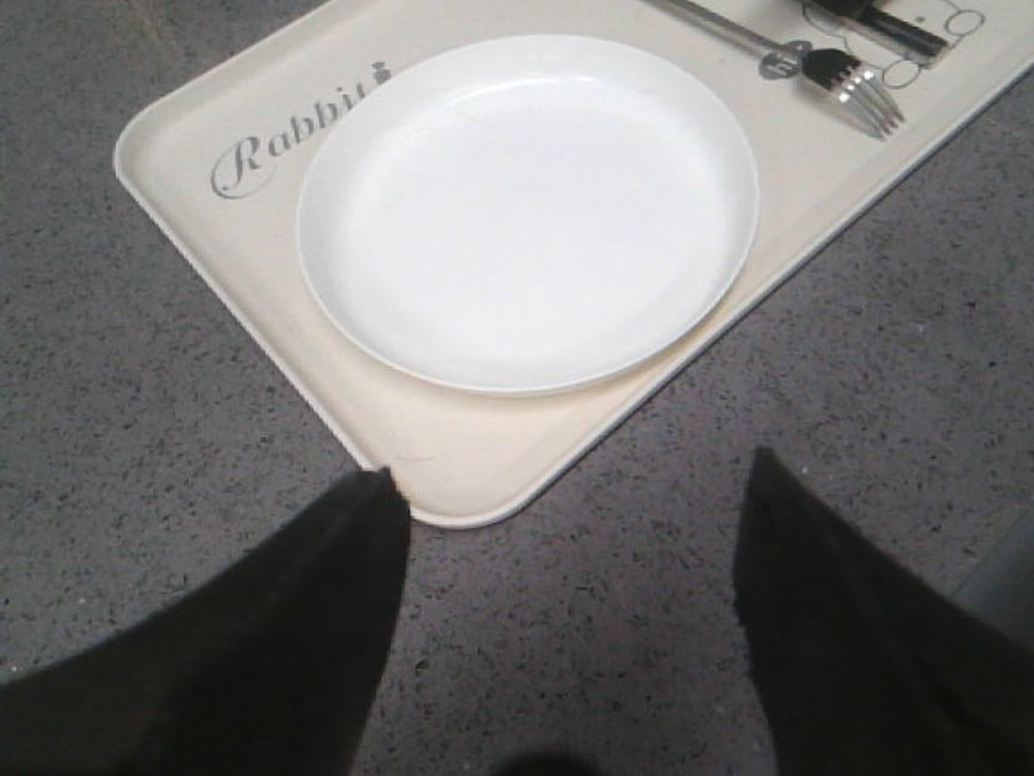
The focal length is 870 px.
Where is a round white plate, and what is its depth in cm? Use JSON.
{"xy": [528, 213], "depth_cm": 36.5}
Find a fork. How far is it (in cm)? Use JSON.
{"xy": [833, 70], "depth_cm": 37.8}
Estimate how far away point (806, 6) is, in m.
0.42
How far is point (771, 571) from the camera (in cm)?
10.9
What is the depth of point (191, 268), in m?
0.37
